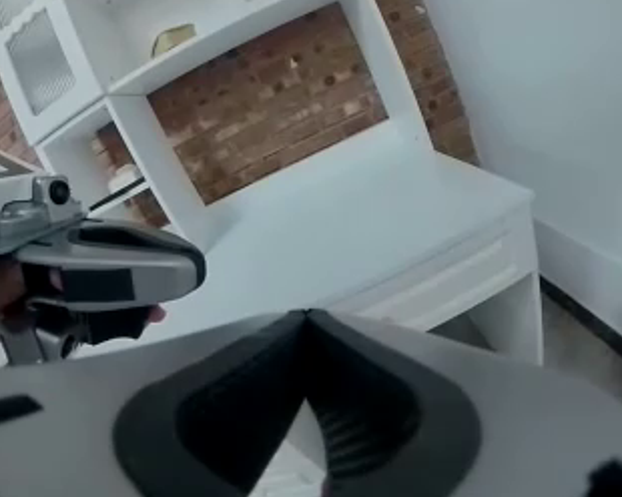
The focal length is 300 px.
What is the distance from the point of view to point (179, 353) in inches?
3.17

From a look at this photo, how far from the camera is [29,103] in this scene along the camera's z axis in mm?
583

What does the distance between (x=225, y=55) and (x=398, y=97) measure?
604mm

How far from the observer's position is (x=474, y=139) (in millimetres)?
1074

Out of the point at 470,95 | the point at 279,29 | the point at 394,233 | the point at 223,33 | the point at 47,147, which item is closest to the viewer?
the point at 394,233

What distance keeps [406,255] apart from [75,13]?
98.6 cm

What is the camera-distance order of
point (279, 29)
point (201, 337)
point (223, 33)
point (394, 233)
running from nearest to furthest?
point (201, 337)
point (394, 233)
point (223, 33)
point (279, 29)

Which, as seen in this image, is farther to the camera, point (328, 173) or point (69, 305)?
point (328, 173)

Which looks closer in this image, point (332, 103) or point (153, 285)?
point (153, 285)

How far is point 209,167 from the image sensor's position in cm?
103.5

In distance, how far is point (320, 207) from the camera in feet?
2.603

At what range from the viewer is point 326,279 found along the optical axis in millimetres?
527

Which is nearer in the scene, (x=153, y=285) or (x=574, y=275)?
(x=153, y=285)

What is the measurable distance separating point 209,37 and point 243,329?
2.468 feet

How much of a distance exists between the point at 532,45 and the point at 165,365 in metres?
0.920

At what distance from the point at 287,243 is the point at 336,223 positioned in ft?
0.397

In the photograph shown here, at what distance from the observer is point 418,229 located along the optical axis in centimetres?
51.5

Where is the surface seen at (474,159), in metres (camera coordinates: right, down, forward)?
(0.676, -0.335, 1.112)

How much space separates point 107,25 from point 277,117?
25.76 inches

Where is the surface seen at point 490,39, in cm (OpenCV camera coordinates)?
(54.3, -57.7, 66.1)

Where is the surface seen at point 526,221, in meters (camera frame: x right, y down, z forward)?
(0.365, -0.028, 0.457)

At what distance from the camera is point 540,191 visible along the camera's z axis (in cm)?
84.7

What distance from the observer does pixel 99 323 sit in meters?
0.202
